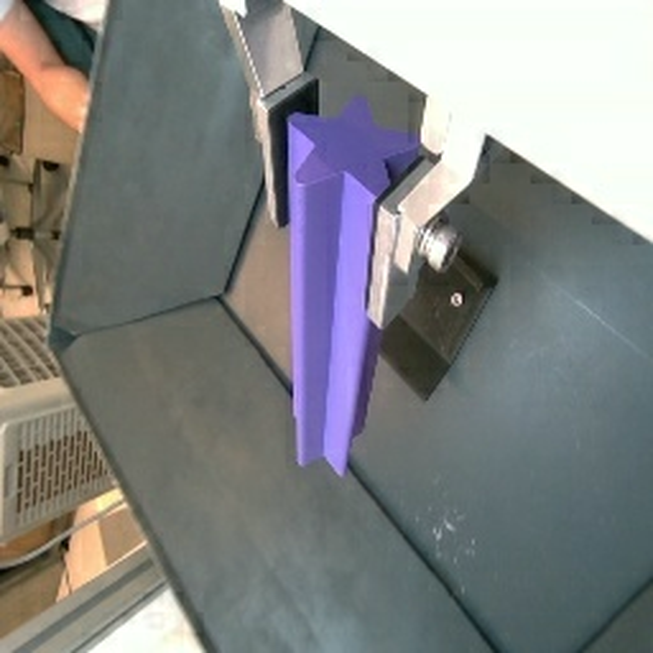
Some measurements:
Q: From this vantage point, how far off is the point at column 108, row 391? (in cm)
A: Depth: 52.9 cm.
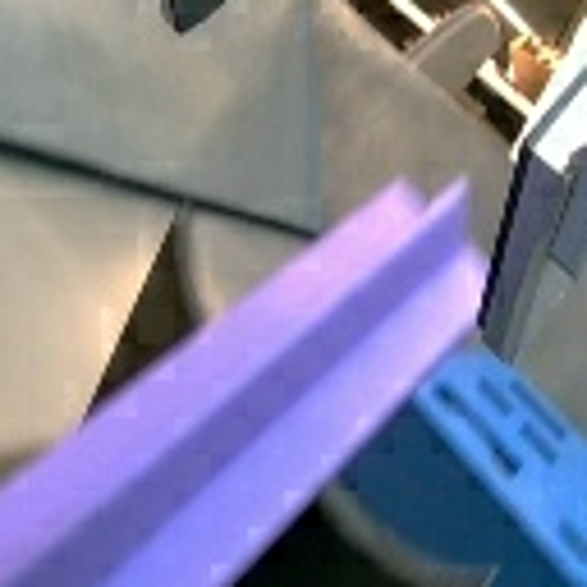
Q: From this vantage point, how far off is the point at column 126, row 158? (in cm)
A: Depth: 44.5 cm.
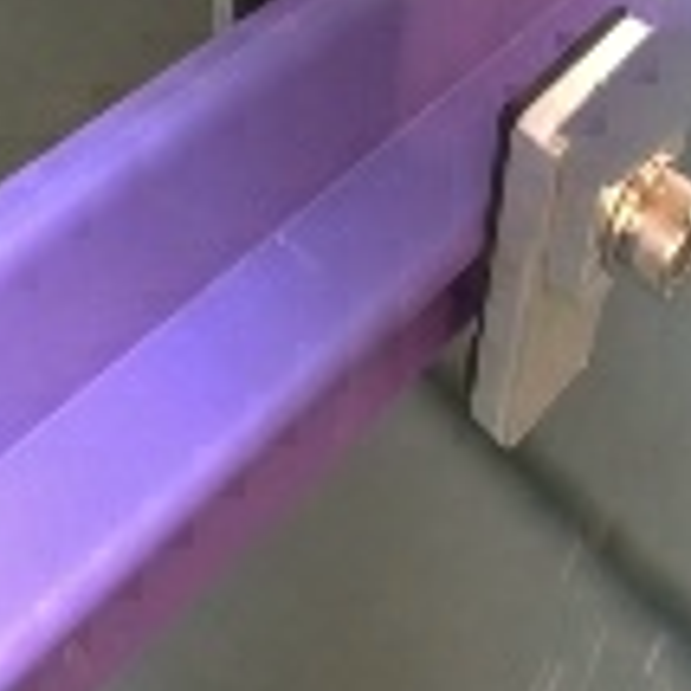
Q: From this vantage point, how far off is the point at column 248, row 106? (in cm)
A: Depth: 14.1 cm.
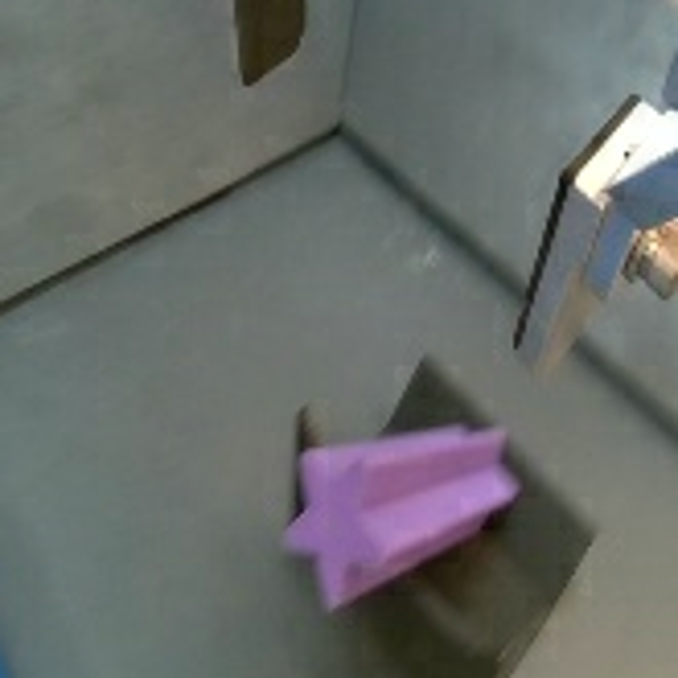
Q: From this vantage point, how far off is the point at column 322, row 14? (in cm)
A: Depth: 55.3 cm.
